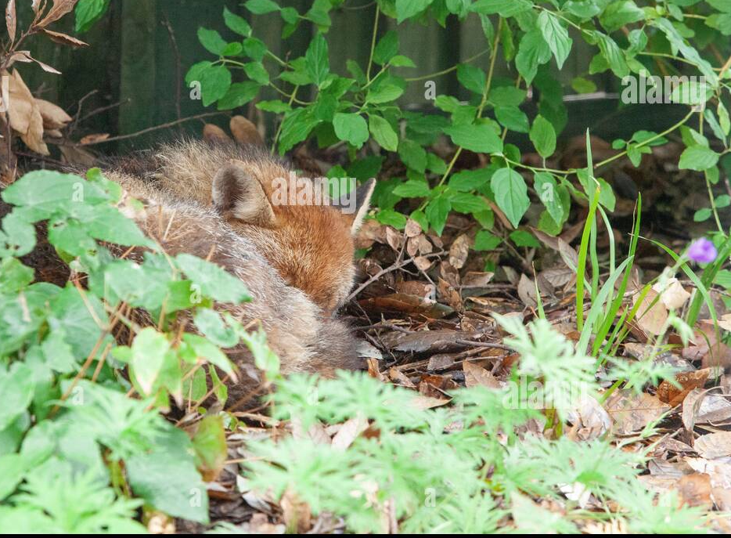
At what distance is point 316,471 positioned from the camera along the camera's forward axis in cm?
211

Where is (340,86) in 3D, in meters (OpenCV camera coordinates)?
(-0.13, -0.95, 4.63)

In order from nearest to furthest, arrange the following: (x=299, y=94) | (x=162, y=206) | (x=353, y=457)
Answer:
(x=353, y=457) < (x=162, y=206) < (x=299, y=94)

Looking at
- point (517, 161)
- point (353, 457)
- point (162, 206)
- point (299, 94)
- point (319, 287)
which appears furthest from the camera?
point (299, 94)

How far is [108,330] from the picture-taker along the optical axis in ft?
7.55

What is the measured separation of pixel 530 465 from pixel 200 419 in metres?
1.01

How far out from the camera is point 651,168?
6477mm

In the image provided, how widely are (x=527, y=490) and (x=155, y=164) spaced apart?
9.09ft

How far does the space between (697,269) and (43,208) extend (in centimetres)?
425

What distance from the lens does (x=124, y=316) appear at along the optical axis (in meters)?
2.68

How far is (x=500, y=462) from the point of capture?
255 cm

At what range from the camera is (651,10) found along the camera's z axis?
4.42 metres

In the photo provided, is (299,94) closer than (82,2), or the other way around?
(82,2)

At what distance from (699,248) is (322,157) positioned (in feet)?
10.9

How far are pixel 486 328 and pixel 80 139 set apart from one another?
2.72 m

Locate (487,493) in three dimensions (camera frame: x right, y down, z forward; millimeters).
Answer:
(325, 598, 2450)

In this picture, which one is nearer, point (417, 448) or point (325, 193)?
point (417, 448)

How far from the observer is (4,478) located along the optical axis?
2.01m

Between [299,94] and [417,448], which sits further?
[299,94]

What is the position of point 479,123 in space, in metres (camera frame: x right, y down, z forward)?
(0.59, -0.76, 4.71)

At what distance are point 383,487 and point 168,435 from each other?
0.56 m

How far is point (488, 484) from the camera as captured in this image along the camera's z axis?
8.26 feet

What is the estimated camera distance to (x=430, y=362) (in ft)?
13.7
